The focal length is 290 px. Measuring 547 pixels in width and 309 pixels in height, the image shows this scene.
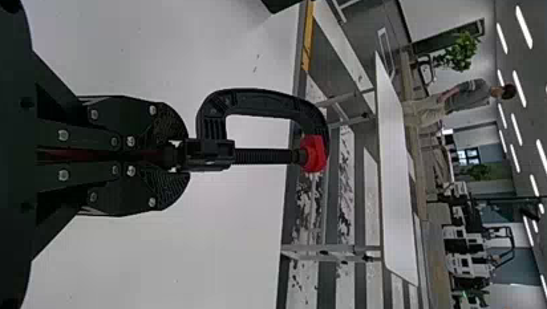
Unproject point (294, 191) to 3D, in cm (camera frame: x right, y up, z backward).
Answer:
(14.8, -26.6, -206.9)

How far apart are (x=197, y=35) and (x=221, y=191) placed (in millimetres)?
260

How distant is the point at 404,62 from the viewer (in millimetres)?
7308

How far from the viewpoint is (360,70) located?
414.9 cm

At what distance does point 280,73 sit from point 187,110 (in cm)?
31.0

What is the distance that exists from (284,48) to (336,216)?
2122 millimetres

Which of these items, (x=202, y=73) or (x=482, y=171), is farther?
(x=482, y=171)

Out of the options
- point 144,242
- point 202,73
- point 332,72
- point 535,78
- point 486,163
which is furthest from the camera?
point 486,163

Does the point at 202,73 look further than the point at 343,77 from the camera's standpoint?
No

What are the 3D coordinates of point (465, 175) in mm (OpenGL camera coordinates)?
(6232, -689, -9206)

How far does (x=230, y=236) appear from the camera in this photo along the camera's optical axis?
457 millimetres

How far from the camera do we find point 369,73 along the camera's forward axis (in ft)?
14.981

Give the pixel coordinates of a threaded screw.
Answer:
(264, 157)

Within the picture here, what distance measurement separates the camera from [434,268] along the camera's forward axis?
19.775 feet

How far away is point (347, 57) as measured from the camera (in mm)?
3757

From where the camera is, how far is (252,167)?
0.533 meters

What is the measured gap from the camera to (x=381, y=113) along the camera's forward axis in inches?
58.85

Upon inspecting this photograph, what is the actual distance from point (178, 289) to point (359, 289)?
2766mm
